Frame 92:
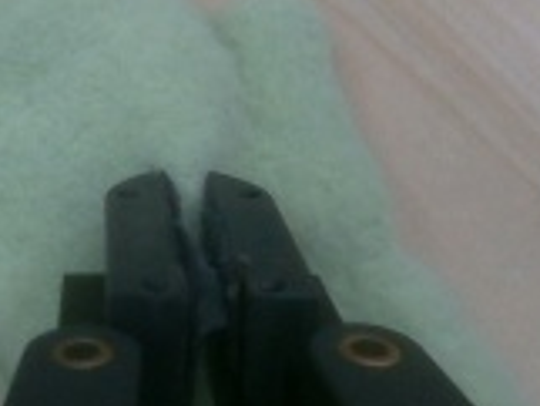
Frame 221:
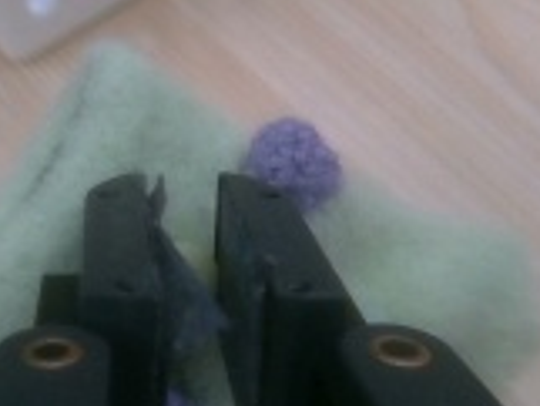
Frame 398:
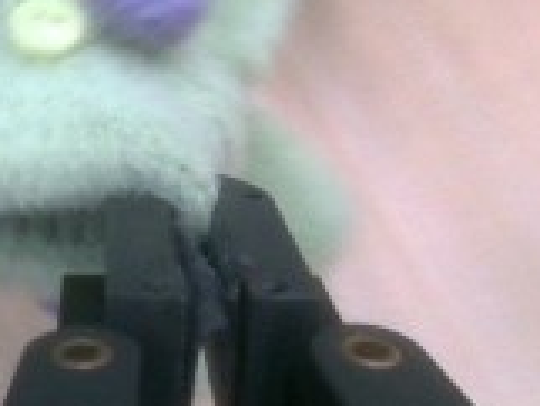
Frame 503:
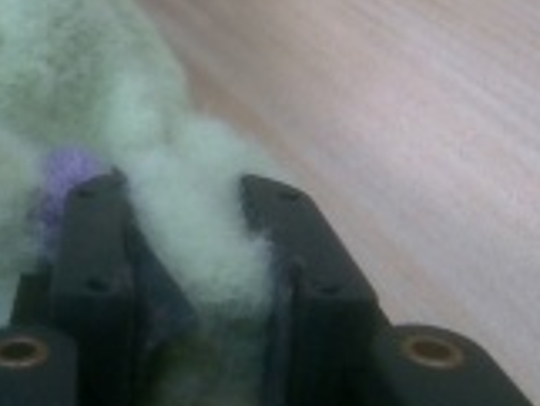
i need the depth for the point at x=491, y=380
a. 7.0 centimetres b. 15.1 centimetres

a

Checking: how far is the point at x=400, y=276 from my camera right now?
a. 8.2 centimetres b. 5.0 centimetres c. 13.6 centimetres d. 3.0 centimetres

c

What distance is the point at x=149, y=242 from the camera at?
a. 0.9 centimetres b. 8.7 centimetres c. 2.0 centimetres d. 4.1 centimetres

b

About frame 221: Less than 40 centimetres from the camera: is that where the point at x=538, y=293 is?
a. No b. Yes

b

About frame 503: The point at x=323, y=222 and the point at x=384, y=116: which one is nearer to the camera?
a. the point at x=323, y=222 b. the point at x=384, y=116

a

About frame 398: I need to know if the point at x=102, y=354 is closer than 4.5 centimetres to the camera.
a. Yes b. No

b

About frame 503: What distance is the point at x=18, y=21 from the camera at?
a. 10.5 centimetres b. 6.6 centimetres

a

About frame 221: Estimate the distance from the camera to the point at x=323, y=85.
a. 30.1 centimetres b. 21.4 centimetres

b

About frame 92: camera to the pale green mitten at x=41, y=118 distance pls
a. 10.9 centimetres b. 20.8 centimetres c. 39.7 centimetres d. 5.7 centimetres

a

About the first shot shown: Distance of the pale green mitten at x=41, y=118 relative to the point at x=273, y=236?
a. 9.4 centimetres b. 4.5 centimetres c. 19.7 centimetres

b

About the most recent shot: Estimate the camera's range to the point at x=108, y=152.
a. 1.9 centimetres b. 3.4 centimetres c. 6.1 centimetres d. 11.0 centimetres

d

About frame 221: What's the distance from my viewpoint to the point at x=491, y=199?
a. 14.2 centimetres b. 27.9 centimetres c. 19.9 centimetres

c

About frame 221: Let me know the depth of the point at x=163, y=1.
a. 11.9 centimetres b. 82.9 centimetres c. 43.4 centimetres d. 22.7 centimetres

d

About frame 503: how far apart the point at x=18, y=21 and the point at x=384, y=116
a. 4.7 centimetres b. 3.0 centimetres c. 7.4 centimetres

c

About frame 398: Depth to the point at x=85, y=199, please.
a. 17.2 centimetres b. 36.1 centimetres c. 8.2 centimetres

c

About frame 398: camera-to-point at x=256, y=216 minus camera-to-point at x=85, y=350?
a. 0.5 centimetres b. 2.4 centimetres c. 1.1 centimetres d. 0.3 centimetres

b

